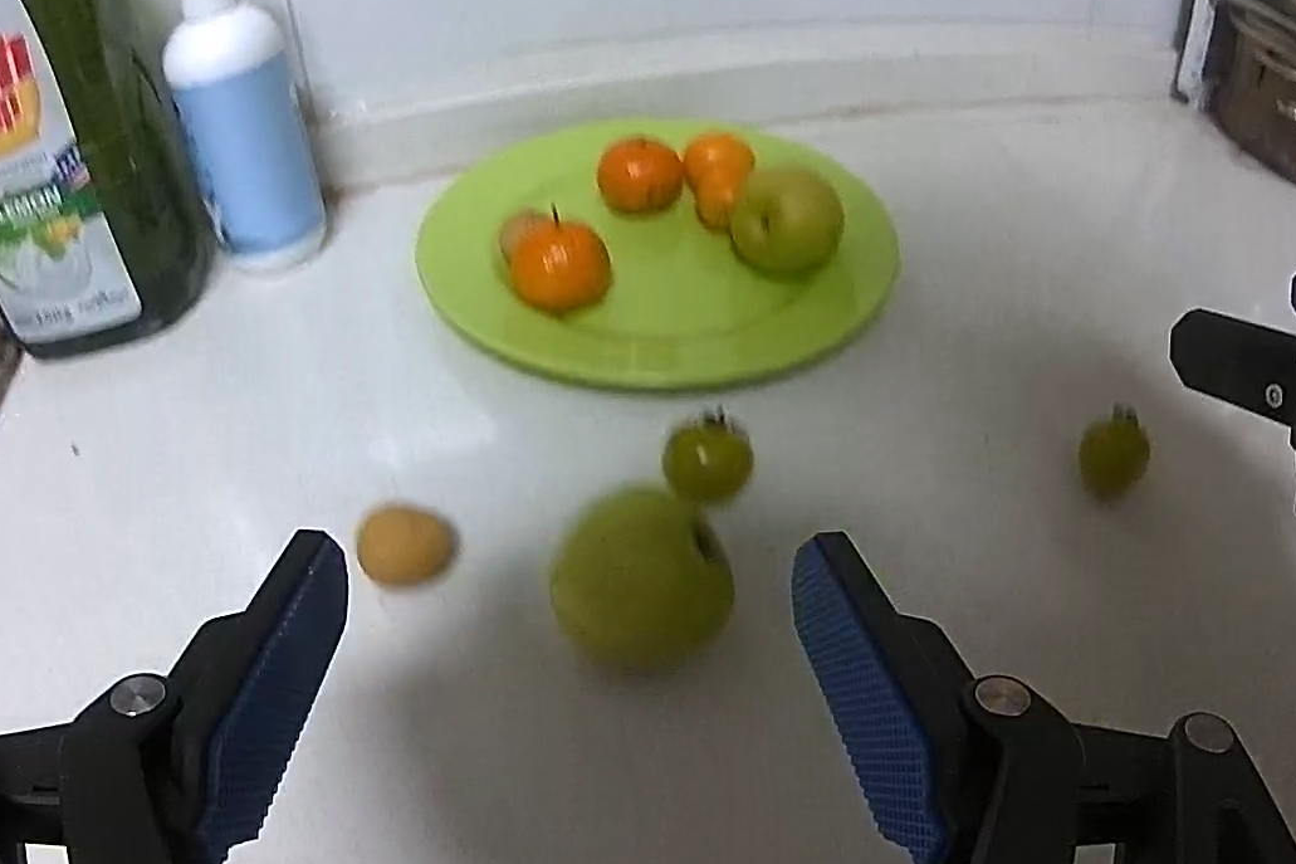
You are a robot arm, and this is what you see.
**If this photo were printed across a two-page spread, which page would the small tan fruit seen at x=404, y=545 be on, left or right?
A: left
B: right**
A

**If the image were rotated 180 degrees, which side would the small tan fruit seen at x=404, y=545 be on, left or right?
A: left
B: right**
B

